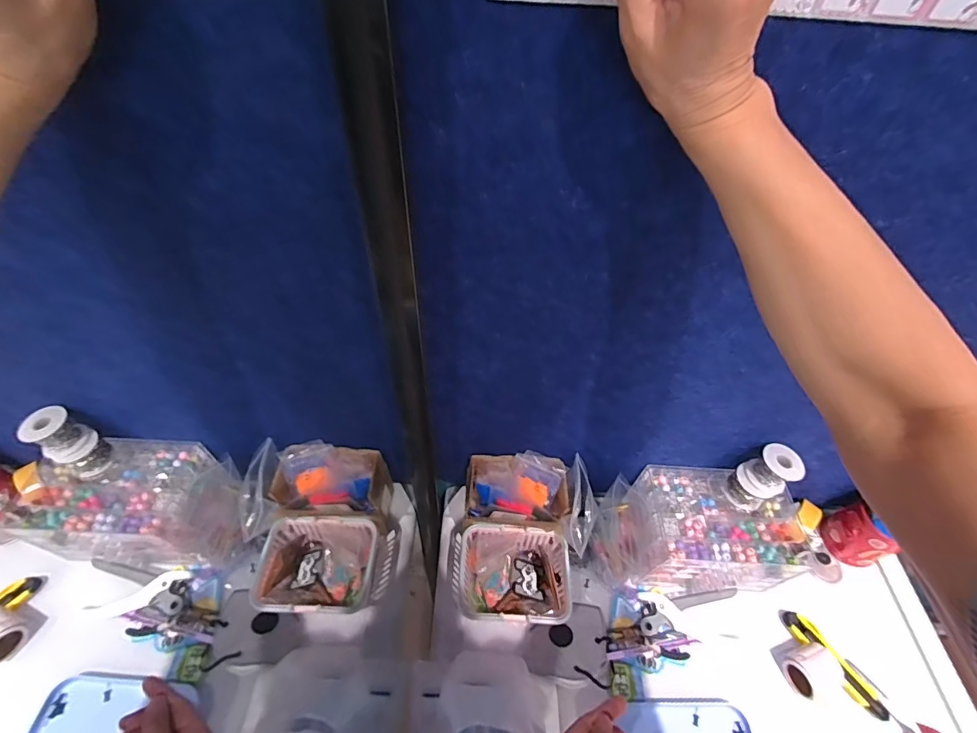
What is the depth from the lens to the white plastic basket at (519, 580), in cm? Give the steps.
Edges: (452, 574), (569, 574)
Actual size parallel to the image plane ≈ 17.4 cm
Size in pixels = 569 - 452 = 117 px
Focal length ≈ 460 px
Distance = focal length * actual size / size in pixels = 460 * 17.4 / 117 = 68.4 cm
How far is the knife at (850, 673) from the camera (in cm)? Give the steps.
Edges: (784, 610), (889, 720)
Actual size parallel to the image plane ≈ 22.5 cm
Size in pixels = sqrt((889 - 784)^2 + (720 - 610)^2) = 152 px
Distance = focal length * actual size / size in pixels = 460 * 22.5 / 152 = 68.1 cm
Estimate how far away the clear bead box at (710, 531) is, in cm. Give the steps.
Edges: (637, 549), (816, 548)
Actual size parallel to the image plane ≈ 28.3 cm
Size in pixels = sqrt((816 - 637)^2 + (549 - 548)^2) = 179 px
Distance = focal length * actual size / size in pixels = 460 * 28.3 / 179 = 72.7 cm
